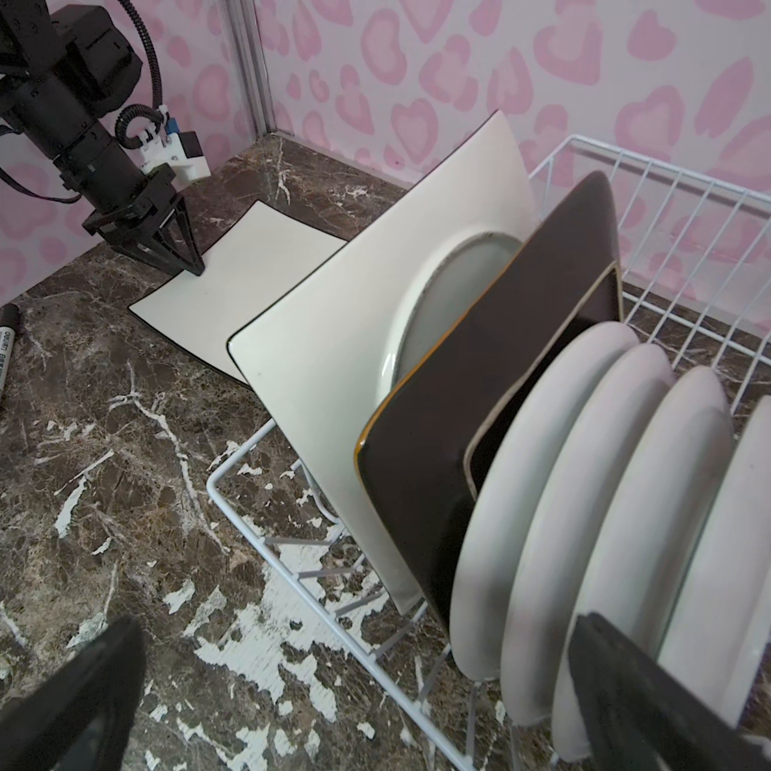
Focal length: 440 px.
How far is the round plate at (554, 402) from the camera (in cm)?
19.4
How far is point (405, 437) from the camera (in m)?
0.160
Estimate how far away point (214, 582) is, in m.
0.331
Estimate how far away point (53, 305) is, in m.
0.510
